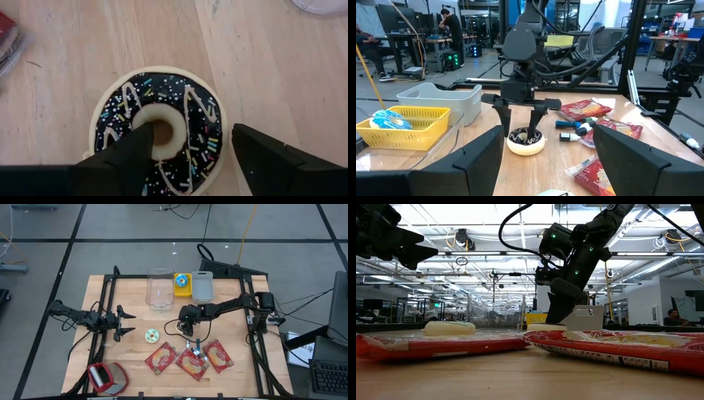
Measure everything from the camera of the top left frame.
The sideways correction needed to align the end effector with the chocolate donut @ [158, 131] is 2.0 cm to the left.
